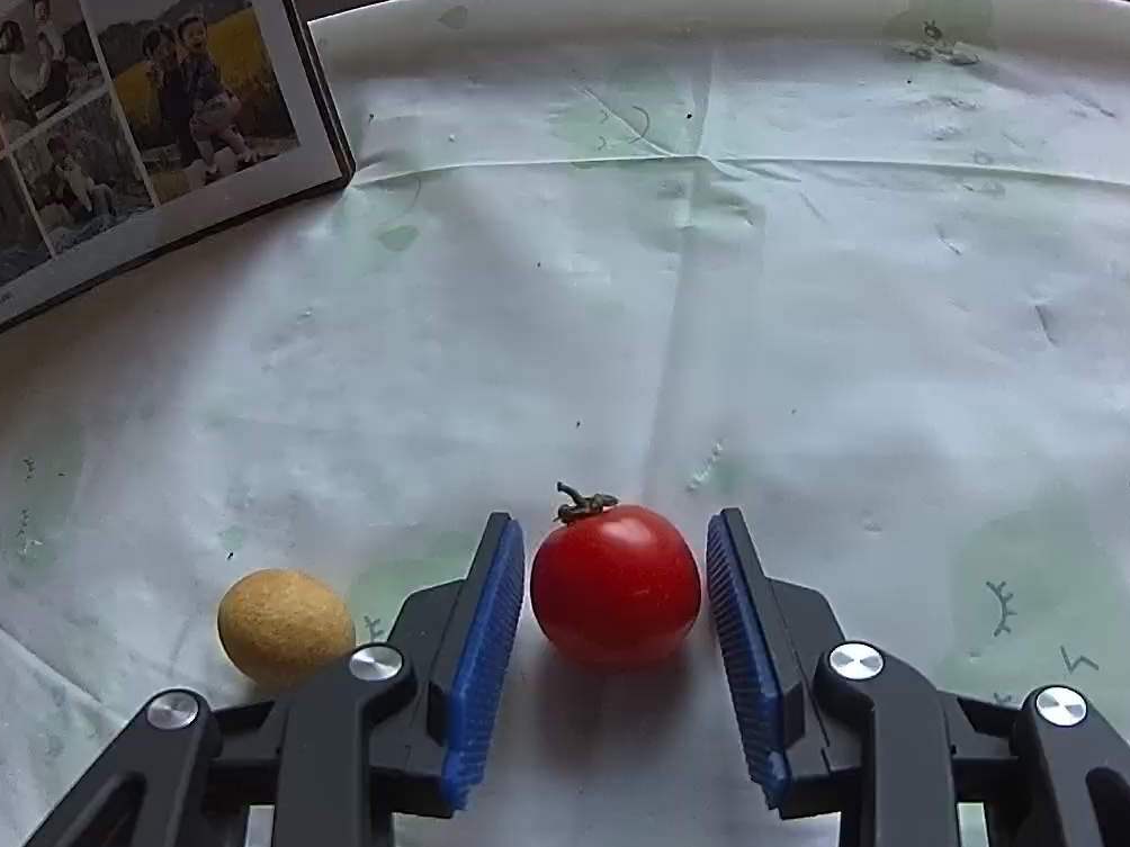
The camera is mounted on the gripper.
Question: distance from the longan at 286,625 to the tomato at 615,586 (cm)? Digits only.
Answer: 6.3

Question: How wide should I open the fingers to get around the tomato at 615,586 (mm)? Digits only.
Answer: 29

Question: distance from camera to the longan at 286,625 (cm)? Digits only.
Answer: 11.1

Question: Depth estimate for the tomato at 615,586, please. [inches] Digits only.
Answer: 4.1

